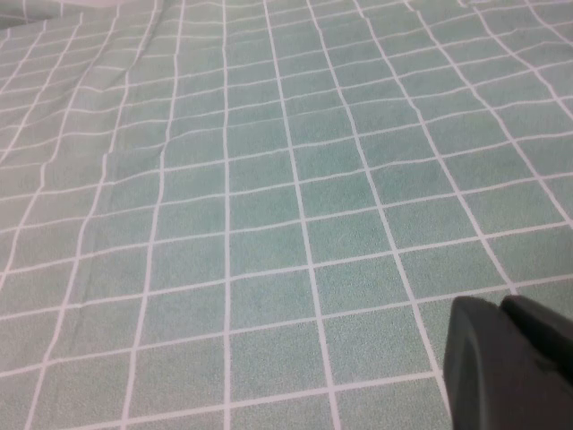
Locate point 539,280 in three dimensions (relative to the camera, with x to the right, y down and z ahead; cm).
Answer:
(12.8, 2.9, 27.2)

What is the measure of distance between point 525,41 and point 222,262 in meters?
0.323

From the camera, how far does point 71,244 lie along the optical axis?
0.358m

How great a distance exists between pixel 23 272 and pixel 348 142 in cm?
23.3

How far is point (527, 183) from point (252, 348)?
7.51 inches

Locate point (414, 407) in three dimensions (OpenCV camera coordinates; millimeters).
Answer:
(57, 79, 235)

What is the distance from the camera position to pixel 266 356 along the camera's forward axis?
0.267 meters

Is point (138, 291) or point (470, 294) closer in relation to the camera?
point (470, 294)

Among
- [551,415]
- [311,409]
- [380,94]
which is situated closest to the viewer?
[551,415]

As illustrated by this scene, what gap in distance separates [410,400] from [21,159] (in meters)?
0.367

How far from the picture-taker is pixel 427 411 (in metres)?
0.232

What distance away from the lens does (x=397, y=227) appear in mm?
317

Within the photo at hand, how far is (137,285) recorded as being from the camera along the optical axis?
319mm

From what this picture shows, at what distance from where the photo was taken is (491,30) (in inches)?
18.85

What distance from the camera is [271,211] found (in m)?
0.347

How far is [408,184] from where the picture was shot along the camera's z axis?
34.3 centimetres

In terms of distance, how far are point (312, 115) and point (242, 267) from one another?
0.163 meters

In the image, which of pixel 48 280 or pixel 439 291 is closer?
pixel 439 291

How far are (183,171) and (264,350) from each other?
0.574ft

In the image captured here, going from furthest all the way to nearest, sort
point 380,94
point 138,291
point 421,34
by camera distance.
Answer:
point 421,34 > point 380,94 > point 138,291

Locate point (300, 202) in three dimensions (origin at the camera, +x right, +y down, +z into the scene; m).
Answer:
(0.011, -0.014, 0.349)

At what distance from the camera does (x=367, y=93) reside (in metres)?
0.434

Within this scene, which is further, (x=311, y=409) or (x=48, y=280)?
(x=48, y=280)
